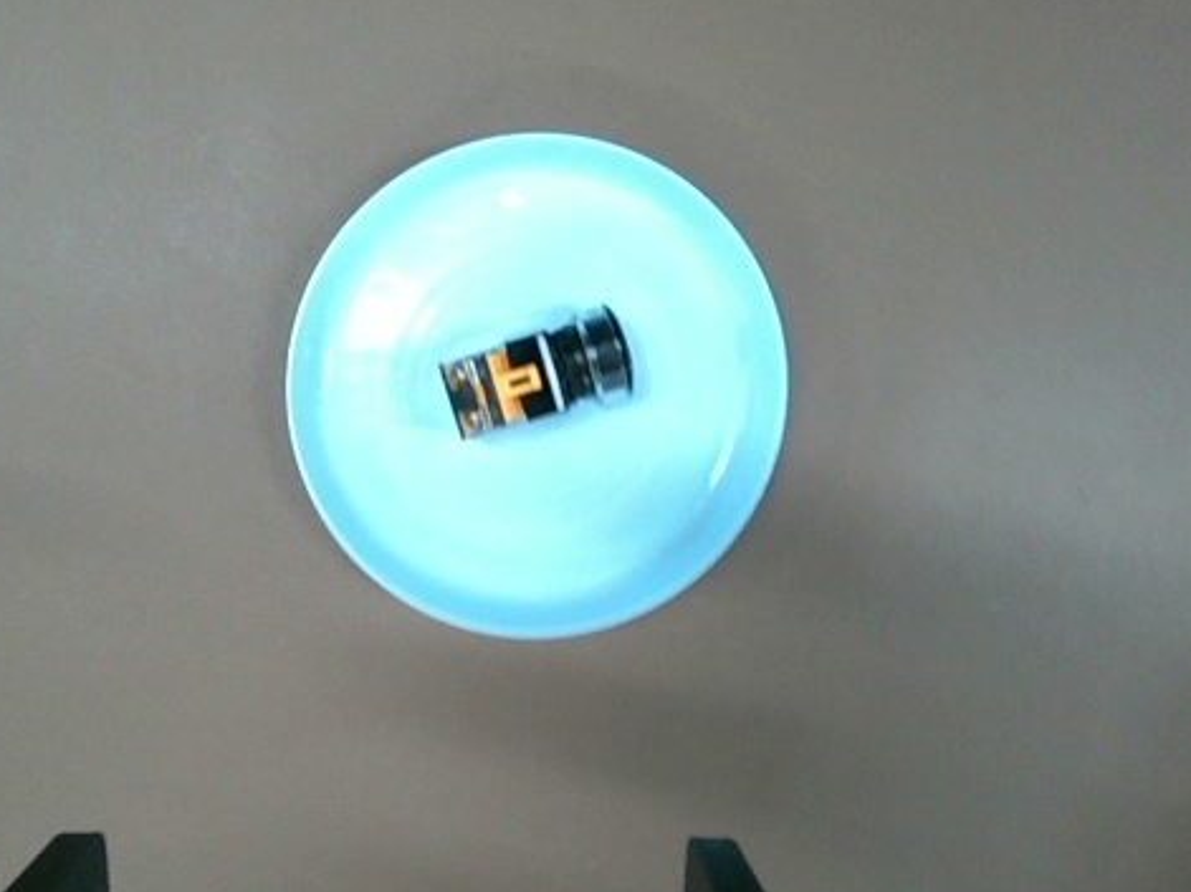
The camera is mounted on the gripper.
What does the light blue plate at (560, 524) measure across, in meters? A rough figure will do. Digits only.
0.19

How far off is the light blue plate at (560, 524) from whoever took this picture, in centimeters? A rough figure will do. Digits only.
38

